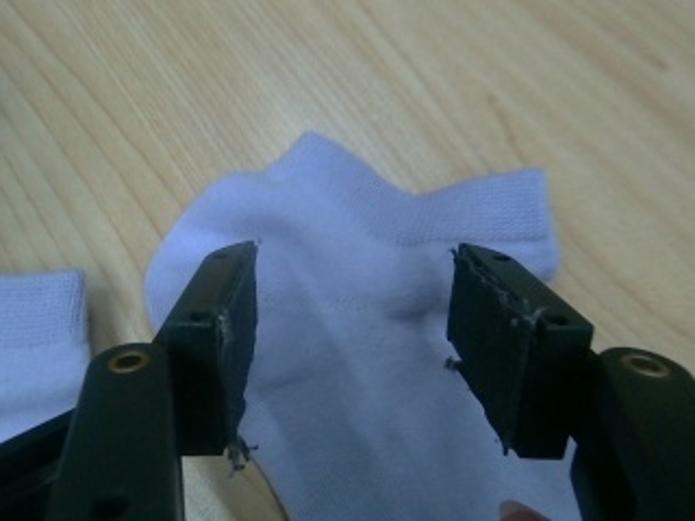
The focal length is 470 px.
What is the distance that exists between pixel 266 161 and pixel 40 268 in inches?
2.62

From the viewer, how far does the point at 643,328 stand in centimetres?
12.9

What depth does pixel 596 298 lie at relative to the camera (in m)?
0.131

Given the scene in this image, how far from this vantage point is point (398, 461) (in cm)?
9.4

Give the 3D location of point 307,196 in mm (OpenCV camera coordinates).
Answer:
(-9, -15, 108)

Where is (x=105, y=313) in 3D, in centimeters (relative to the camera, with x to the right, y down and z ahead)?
(-6.1, 1.3, 11.4)

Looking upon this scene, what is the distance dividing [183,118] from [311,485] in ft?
0.348

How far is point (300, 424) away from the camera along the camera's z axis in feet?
0.313

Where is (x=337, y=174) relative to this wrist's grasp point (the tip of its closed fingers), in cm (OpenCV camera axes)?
(-0.2, -2.7, 0.3)

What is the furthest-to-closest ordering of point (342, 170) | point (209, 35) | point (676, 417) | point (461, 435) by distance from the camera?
1. point (209, 35)
2. point (342, 170)
3. point (461, 435)
4. point (676, 417)

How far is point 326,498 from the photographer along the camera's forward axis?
92 mm

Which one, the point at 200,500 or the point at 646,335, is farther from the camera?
the point at 646,335

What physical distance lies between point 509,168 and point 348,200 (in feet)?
0.196

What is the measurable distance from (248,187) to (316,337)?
0.038 meters

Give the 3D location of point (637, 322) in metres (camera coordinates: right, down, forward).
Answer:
(0.075, 0.016, 0.130)

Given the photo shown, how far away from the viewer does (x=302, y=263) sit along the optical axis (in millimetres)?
104

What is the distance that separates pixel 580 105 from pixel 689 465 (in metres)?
0.130

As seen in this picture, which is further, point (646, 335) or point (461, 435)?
point (646, 335)

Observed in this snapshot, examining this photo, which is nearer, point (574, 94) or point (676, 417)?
point (676, 417)

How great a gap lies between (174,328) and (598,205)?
12.6 centimetres

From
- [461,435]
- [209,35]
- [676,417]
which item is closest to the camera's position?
[676,417]

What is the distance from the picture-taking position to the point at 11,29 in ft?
0.466

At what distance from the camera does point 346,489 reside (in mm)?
91

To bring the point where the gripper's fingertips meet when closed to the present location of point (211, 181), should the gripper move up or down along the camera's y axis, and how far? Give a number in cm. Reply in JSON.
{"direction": "up", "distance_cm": 2.9}

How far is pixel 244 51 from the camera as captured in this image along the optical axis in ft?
0.487

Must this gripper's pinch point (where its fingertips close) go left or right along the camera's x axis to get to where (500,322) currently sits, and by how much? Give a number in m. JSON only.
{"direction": "right", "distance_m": 0.025}

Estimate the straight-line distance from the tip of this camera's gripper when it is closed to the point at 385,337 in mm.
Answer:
18
